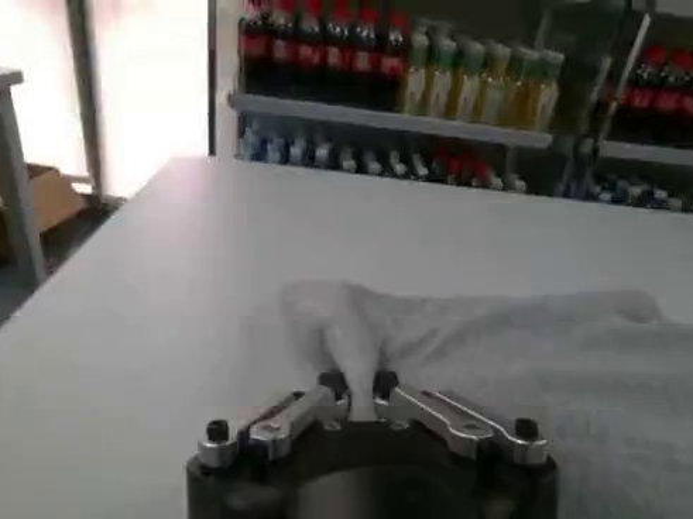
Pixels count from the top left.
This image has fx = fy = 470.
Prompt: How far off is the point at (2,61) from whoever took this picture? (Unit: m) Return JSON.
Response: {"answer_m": 1.78}

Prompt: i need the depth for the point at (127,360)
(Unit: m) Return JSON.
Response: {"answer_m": 0.25}

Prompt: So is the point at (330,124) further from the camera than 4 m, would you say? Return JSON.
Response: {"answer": false}

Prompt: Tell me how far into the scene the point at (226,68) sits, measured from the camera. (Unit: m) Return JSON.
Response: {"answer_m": 1.28}

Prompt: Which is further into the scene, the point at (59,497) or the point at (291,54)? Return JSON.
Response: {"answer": "point at (291,54)"}

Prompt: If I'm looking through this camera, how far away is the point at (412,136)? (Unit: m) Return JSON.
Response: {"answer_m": 1.53}

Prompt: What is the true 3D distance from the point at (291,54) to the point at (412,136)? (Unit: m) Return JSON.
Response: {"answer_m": 0.51}

